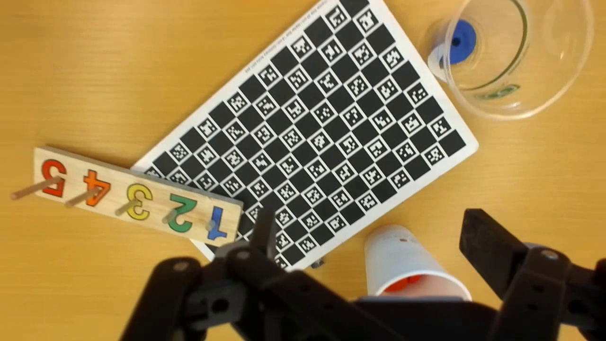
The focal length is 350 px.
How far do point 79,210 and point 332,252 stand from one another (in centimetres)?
28.5

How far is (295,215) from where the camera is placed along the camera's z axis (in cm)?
36.6

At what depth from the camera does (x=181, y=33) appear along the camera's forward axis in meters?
0.323

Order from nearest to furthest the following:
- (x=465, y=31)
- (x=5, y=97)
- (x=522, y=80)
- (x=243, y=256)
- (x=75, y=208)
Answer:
(x=243, y=256) < (x=522, y=80) < (x=465, y=31) < (x=5, y=97) < (x=75, y=208)

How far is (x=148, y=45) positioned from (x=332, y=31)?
0.566 feet

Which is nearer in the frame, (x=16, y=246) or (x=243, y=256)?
(x=243, y=256)

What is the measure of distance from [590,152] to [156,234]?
472 mm

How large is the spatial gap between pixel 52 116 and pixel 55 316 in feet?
0.840

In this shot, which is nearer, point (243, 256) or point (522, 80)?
point (243, 256)

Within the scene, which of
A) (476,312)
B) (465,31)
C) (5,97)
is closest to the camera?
(476,312)

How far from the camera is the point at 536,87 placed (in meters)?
0.261

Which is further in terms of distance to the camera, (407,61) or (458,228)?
(458,228)

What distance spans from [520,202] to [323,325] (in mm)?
379

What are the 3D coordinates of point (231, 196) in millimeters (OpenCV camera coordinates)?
(-76, 25, 363)

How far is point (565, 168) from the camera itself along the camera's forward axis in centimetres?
36.5

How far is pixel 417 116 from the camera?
331 mm

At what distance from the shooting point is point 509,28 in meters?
0.318

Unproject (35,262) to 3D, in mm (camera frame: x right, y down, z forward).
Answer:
(-315, 104, 406)

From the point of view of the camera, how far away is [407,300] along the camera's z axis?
0.317ft

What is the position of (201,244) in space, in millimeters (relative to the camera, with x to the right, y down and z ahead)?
(-113, 79, 381)

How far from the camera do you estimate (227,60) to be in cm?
33.1

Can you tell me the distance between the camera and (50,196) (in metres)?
0.364

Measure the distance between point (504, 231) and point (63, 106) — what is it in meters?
0.392
